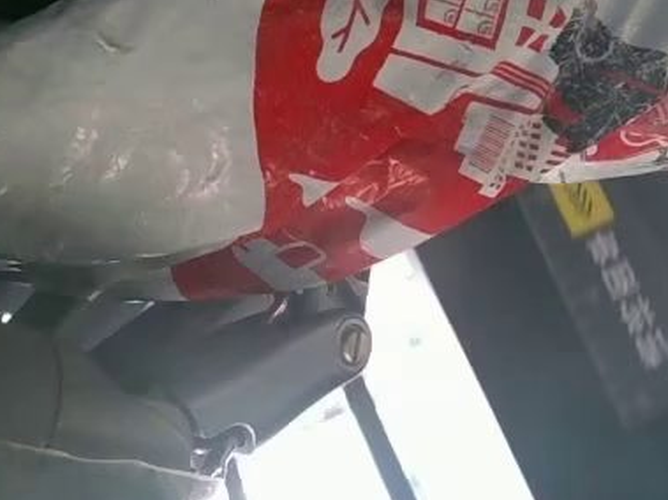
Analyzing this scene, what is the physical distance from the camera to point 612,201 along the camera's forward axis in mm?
313

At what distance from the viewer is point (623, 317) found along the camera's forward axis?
31.0 cm

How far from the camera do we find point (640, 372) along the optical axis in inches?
12.13

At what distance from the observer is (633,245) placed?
31.2cm

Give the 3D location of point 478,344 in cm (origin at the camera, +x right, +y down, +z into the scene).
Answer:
(5.8, 3.8, 31.6)

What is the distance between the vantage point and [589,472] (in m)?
0.307

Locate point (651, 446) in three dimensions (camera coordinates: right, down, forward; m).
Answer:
(0.123, 0.076, 0.306)

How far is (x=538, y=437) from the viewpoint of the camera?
310 millimetres

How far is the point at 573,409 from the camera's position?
30.9 centimetres

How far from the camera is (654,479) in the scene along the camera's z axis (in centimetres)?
30.4

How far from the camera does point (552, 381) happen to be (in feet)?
1.020
